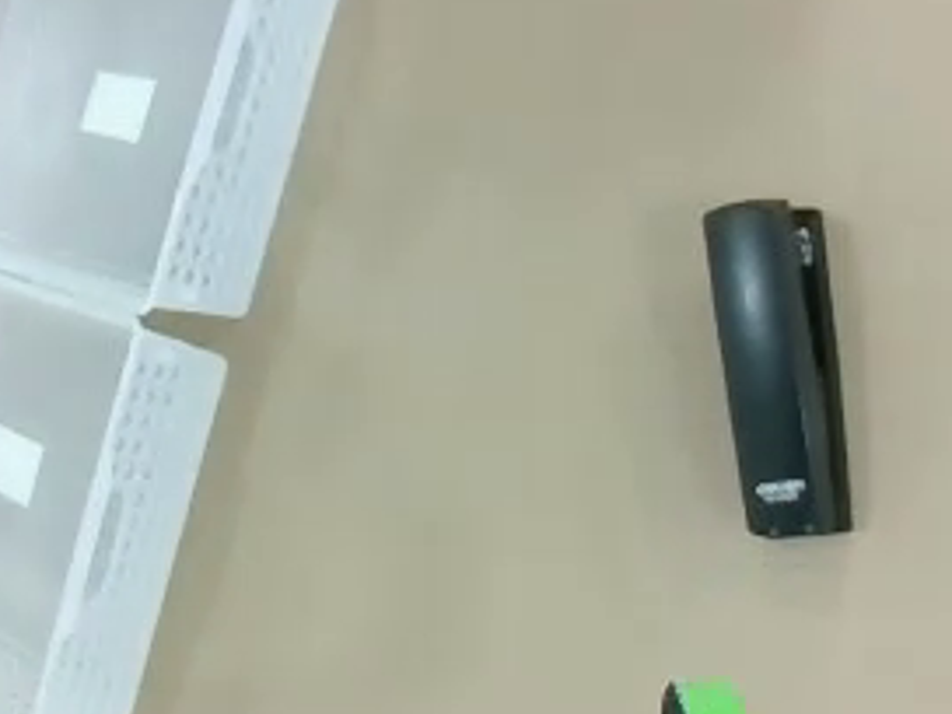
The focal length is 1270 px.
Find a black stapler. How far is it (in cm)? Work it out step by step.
Location: (768, 243)
Endpoints: (761, 199), (798, 533)
Apparent size = √((798 − 761)² + (533 − 199)²) = 336 px
Actual size ≈ 11.3 cm
Distance from the camera = focal length × actual size / apparent size = 1270 × 11.3 / 336 = 42.7 cm
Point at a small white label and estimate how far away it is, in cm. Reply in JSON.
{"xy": [124, 96], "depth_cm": 68.7}
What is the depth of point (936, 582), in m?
0.401
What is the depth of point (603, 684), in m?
0.472
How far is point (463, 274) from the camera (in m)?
0.539
